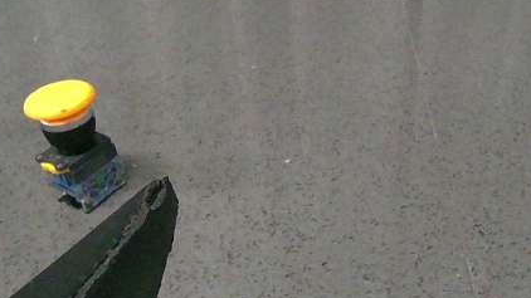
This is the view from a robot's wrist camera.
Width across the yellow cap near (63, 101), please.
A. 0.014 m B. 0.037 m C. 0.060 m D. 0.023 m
B
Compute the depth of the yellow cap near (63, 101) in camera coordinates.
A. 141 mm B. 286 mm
B
